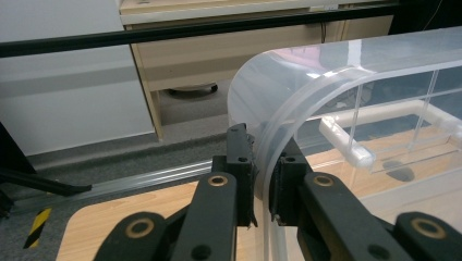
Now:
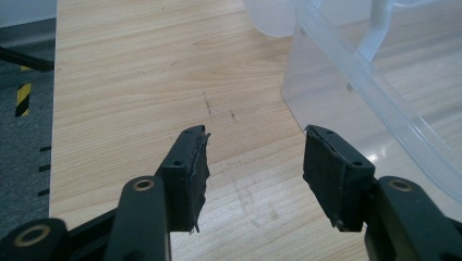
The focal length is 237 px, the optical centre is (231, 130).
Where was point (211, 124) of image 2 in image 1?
out of view
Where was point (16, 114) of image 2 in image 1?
[25, 245]
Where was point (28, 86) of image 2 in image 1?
[48, 211]
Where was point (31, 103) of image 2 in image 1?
[43, 232]
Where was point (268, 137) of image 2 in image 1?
out of view
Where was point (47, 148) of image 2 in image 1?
out of view
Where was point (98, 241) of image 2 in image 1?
on the gripper
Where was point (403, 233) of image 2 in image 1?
on the gripper
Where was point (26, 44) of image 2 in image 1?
[60, 165]
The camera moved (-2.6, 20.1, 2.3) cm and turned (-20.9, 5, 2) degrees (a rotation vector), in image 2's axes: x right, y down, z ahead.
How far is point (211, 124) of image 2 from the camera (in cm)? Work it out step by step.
Same point in image 1: out of view, so can't triangulate
Estimated depth ≈ 23.1 cm
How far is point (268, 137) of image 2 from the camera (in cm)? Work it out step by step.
Same point in image 1: out of view, so can't triangulate
Estimated depth ≈ 22.3 cm
